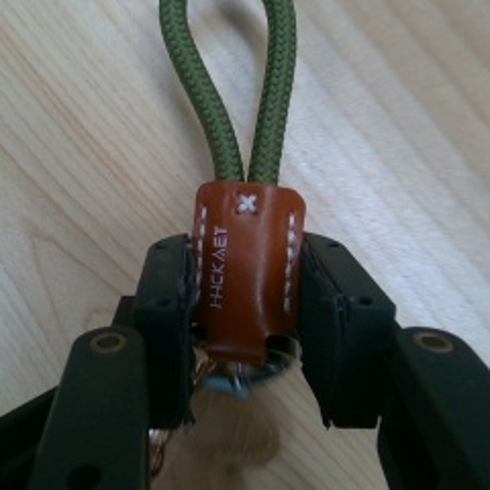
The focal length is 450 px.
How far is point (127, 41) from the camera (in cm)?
12.9
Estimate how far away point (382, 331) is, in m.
0.074
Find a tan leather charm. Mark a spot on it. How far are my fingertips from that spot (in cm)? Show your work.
Where the fingertips would meet: at (240, 270), depth ~ 11.2 cm
Tan leather charm: at (250, 215), depth ~ 8.8 cm
Forward = object depth - fingertip depth = 8.8 - 11.2 = -2.4 cm
Right of the fingertips ~ 0.0 cm
Down from the fingertips ~ -1.2 cm
Distance = sqrt(forward**2 + right**2 + down**2) = sqrt((-2.4)**2 + 0.0**2 + (-1.2)**2) = 2.7 cm
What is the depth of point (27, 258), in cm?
13.1
